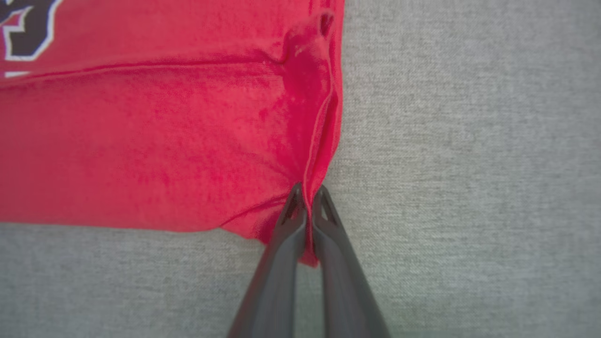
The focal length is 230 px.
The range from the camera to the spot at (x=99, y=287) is 9.7cm.
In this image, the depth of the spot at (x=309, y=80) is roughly 9.3cm.
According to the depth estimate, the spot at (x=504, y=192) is 9.3cm from the camera.
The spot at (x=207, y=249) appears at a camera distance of 9.7cm.
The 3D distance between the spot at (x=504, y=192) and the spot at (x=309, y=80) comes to 9.3cm.
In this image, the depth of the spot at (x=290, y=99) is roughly 9.6cm.
